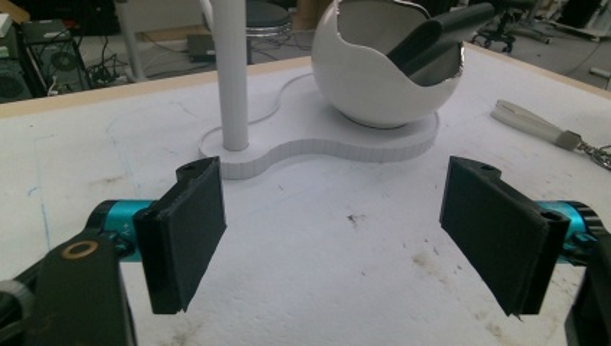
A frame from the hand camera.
(1) Could you tell me how far apart point x=518, y=55 and point x=440, y=278 really are in inches?
Solution: 130 inches
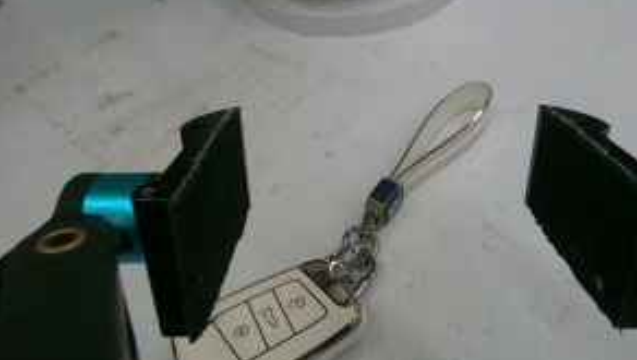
(2) Could you tell me how far apart point x=308, y=230 and point x=190, y=254 really are in inches?
Solution: 5 inches
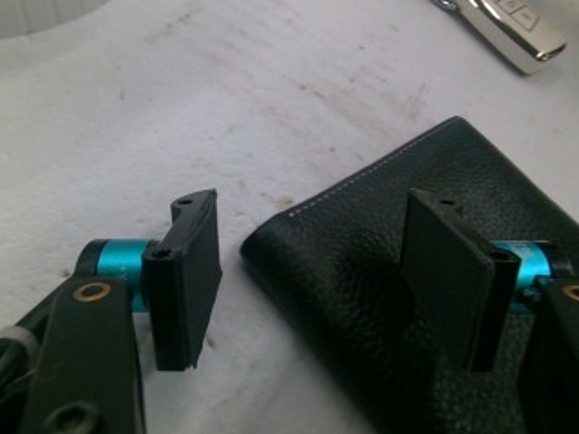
(3) Could you tell me how far apart point x=523, y=46 and point x=24, y=26 really are in inches?
Solution: 9 inches
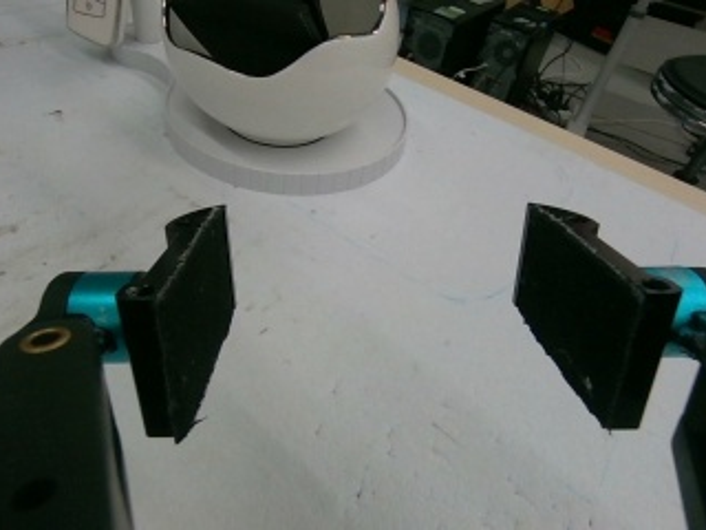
(4) Could you tell me how far apart point x=168, y=118 and point x=671, y=184 really are in inches?
Solution: 15 inches
